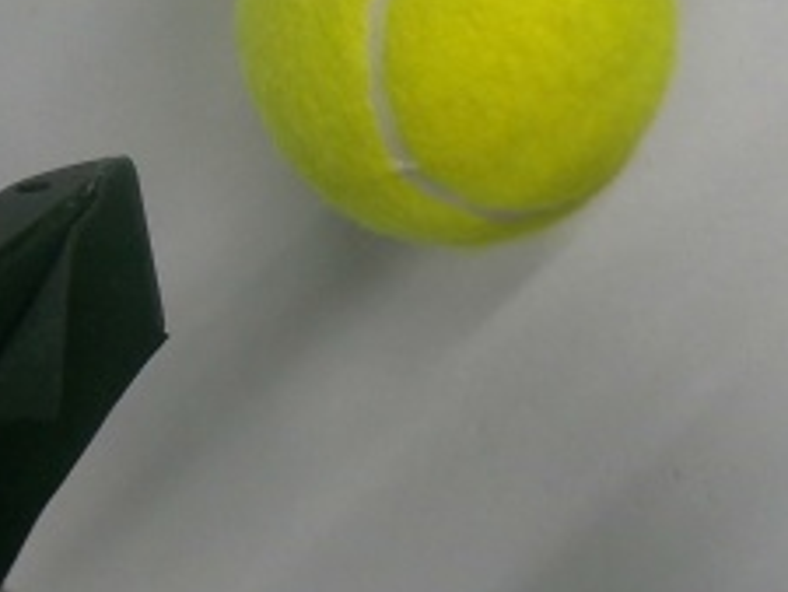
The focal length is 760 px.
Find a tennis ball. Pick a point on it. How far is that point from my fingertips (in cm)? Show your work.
Where the fingertips would meet: at (534, 198), depth ≈ 10.8 cm
Tennis ball: at (457, 5), depth ≈ 9.0 cm
Forward = object depth - fingertip depth = 9.0 - 10.8 = -1.8 cm
Right of the fingertips ≈ -1.0 cm
Down from the fingertips ≈ -2.2 cm
Distance = √(forward² + right² + down²) = √((-1.8)² + (-1.0)² + (-2.2)²) = 3.0 cm
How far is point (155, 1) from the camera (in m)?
0.138
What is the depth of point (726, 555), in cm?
19.7
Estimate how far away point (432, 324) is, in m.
0.164
